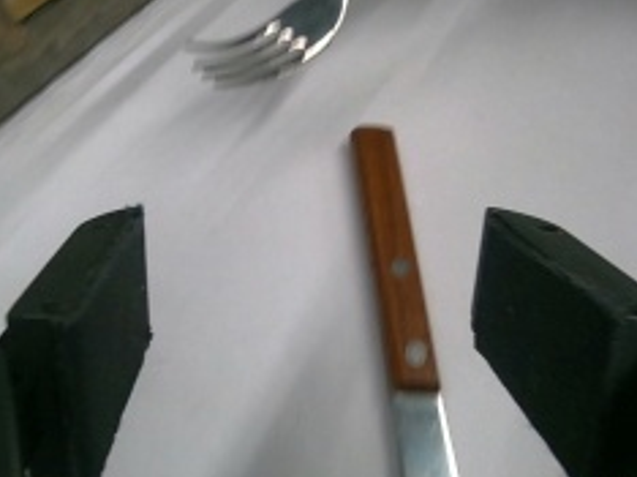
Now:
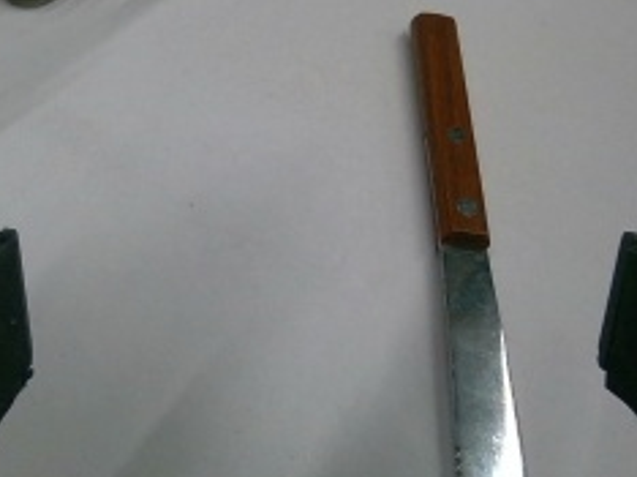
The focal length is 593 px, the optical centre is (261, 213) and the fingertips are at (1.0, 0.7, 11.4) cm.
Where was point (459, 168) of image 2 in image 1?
[405, 309]
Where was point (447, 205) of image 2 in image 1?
[397, 351]
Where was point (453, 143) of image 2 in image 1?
[398, 279]
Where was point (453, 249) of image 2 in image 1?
[406, 400]
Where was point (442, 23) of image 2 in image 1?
[381, 137]
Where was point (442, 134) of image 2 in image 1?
[387, 268]
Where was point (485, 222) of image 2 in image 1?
[435, 365]
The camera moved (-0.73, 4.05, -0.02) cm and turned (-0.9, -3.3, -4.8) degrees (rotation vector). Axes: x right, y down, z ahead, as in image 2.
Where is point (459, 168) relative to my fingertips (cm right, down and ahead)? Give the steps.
In image 1: (405, 309)
Lens distortion: small
Corrected for the turn = (405, 309) rotated by (0.9, 3.3, 4.8) degrees = (433, 314)
Shift in y = 314 - 168 = 146 px
Pixels from centre = 314 - 213 = 101 px
Depth = (focal length * move down - pixels from centre * move ahead) / shift = (593 * 4.05 - 101 * (-0.02)) / 146 = (2401.65 - (-2.02)) / 146 = 2403.67 / 146 = 16.5 cm
Right of the camera = (x - centre x) * depth / focal length = (459 - 261) * 16.5 / 593 = 5.5 cm
Down from the camera = (y - centre y) * depth / focal length = (168 - 213) * 16.5 / 593 = -1.3 cm
From the fingertips = (right, down, depth) - fingertips = (5.5, -1.3, 16.5) - (1.0, 0.7, 11.4) = (4.5, -2.0, 5.1) cm
Between the fingers? no
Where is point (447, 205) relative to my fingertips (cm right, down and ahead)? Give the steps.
In image 1: (397, 351)
Lens distortion: small
Corrected for the turn = (397, 351) rotated by (0.9, 3.3, 4.8) degrees = (421, 356)
Shift in y = 356 - 205 = 151 px
Pixels from centre = 356 - 213 = 143 px
Depth = (focal length * move down - pixels from centre * move ahead) / shift = (593 * 4.05 - 143 * (-0.02)) / 151 = (2401.65 - (-2.86)) / 151 = 2404.51 / 151 = 15.9 cm
Right of the camera = (x - centre x) * depth / focal length = (447 - 261) * 15.9 / 593 = 5.0 cm
Down from the camera = (y - centre y) * depth / focal length = (205 - 213) * 15.9 / 593 = -0.2 cm
From the fingertips = (right, down, depth) - fingertips = (5.0, -0.2, 15.9) - (1.0, 0.7, 11.4) = (4.0, -0.9, 4.5) cm
Between the fingers? no
